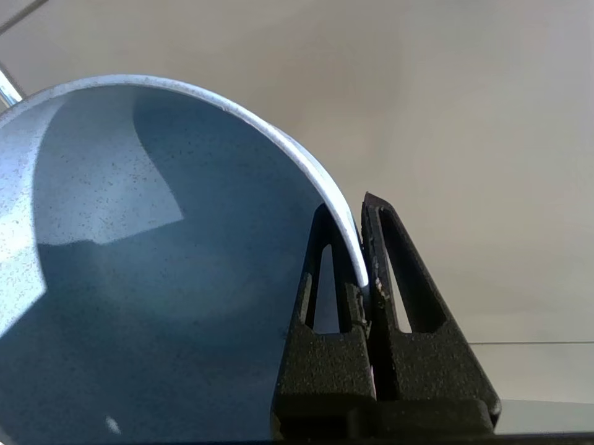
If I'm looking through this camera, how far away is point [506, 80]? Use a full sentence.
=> Point [506, 80] lies at roughly 172 mm from the camera.
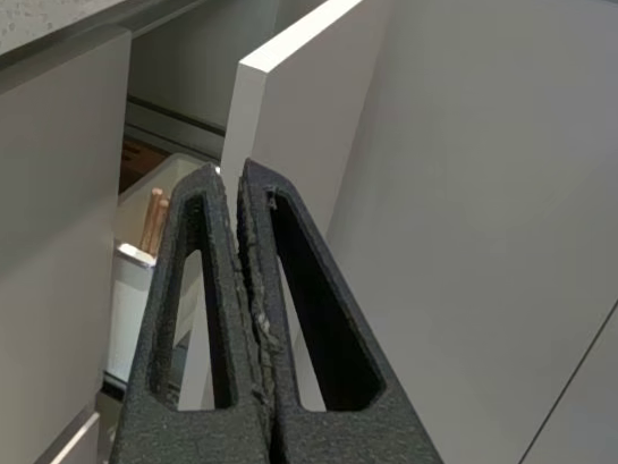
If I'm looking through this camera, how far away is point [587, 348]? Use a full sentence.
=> Point [587, 348] lies at roughly 864 mm from the camera.
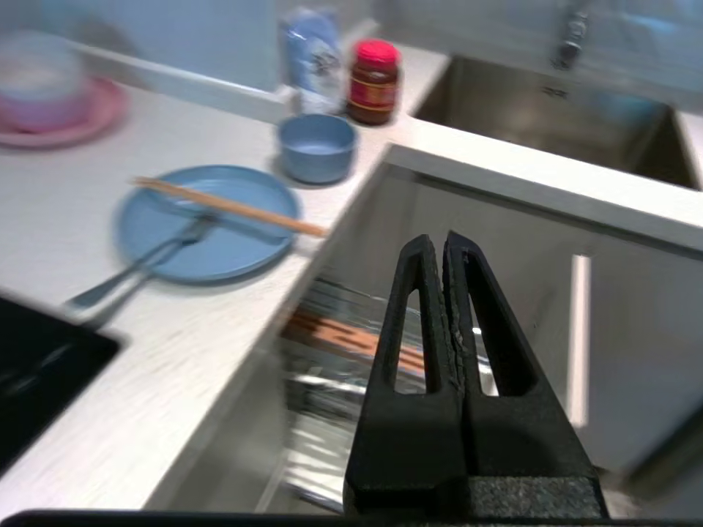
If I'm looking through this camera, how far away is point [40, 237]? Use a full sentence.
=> Point [40, 237] lies at roughly 554 mm from the camera.
